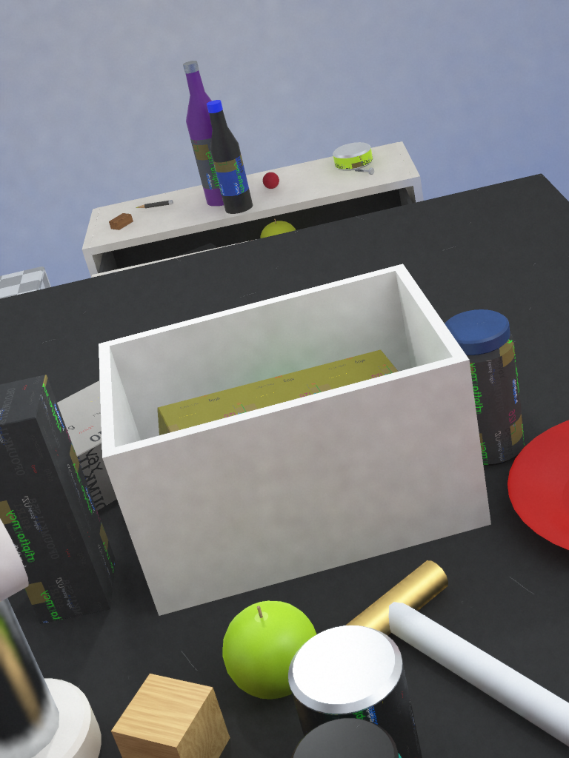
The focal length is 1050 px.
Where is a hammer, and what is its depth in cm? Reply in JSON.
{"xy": [461, 652], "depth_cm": 77.3}
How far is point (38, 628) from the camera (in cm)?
92.8
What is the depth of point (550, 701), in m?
0.72
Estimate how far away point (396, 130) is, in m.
3.16
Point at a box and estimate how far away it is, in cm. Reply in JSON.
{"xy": [50, 506], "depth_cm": 87.0}
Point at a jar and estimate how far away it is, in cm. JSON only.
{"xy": [492, 381], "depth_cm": 94.1}
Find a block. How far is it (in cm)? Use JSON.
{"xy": [171, 722], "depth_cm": 73.4}
